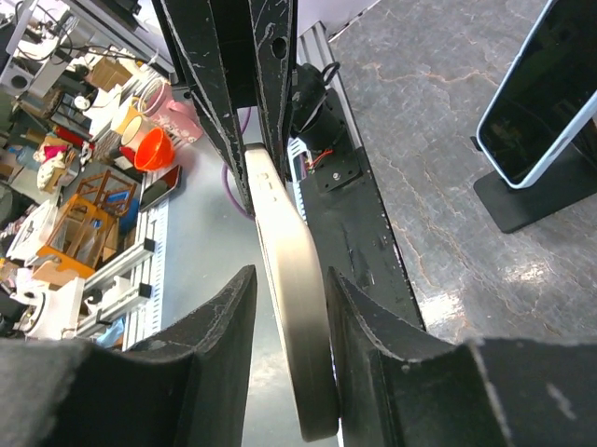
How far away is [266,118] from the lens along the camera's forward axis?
0.184m

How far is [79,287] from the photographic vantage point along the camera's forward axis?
2.850ft

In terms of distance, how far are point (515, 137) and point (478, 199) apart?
11.7 cm

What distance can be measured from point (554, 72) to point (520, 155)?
0.065 meters

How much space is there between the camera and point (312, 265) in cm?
9.4

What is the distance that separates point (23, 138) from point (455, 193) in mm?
4250

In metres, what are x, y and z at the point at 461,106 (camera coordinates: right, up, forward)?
(0.209, 0.150, 0.460)

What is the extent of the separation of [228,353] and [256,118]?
2.353 ft

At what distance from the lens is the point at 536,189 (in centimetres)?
36.3

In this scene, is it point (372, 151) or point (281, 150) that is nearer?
point (281, 150)

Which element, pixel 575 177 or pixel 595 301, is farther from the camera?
pixel 575 177

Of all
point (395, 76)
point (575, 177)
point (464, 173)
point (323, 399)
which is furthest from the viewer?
point (395, 76)

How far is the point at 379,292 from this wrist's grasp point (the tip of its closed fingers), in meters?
0.306

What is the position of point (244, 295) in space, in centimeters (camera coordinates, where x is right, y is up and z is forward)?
(-1.6, -2.3, 11.6)

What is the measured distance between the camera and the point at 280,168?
0.614 ft

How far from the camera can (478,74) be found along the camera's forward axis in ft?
1.518

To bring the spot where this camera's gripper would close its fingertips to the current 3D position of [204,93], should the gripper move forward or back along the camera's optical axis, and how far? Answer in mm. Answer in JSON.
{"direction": "forward", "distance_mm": 25}

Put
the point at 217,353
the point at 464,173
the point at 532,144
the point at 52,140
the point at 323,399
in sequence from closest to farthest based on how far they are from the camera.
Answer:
the point at 217,353 < the point at 323,399 < the point at 532,144 < the point at 464,173 < the point at 52,140

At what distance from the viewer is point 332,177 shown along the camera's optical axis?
0.541m

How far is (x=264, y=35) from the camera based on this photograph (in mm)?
169

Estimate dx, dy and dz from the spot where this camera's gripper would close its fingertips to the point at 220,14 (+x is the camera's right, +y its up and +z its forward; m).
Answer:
(-0.036, 0.125, 0.031)

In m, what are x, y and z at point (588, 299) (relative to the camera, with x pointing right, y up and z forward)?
(0.251, -0.065, 0.311)

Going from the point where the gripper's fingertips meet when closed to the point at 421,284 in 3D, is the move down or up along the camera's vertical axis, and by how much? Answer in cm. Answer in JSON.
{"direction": "down", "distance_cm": 4.7}

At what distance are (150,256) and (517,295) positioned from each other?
2.275 ft

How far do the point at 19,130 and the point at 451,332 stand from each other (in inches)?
169.44

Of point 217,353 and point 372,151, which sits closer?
point 217,353

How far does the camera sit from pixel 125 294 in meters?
0.737
